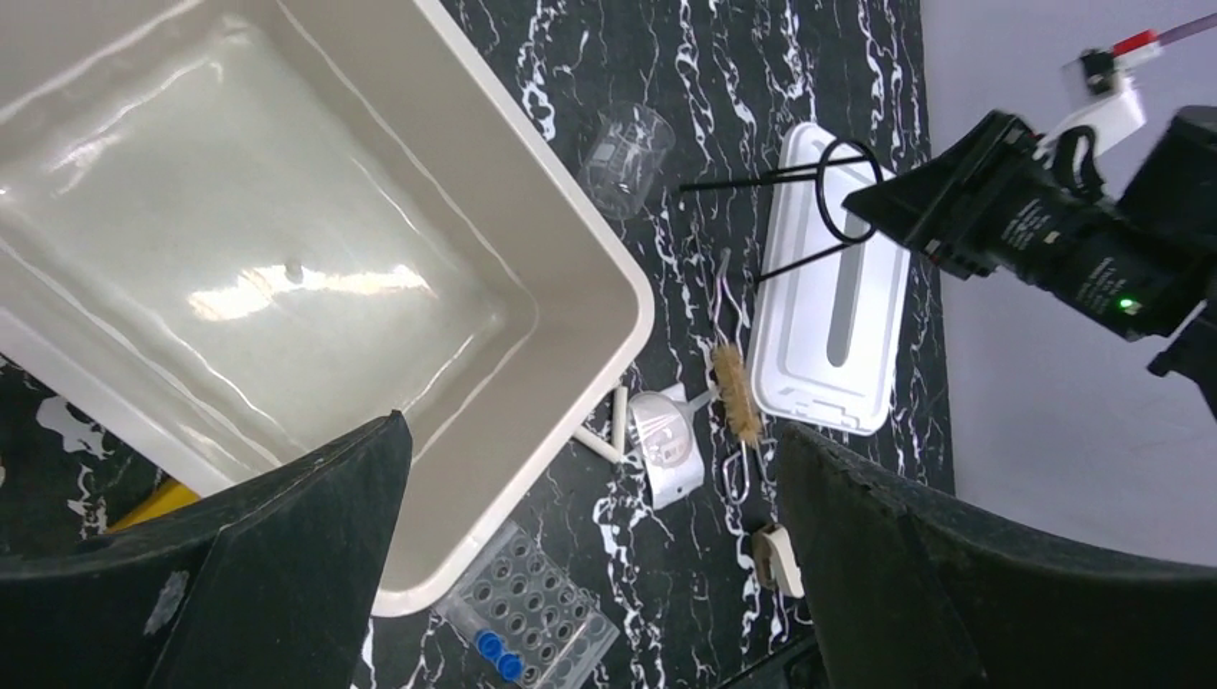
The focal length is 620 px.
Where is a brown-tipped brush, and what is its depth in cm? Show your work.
Location: (745, 424)
Edges: (720, 344), (753, 447)
Apparent size = √((753 − 720)² + (447 − 344)²) = 108 px
Actual size ≈ 9.9 cm
Depth = focal length × actual size ÷ apparent size = 620 × 9.9 ÷ 108 = 56.8 cm
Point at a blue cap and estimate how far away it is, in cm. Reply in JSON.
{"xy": [508, 663], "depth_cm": 36.9}
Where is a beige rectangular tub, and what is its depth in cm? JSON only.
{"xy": [310, 250], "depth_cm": 37.8}
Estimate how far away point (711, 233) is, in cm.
55.9
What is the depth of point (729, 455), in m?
0.58
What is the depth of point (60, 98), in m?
0.29
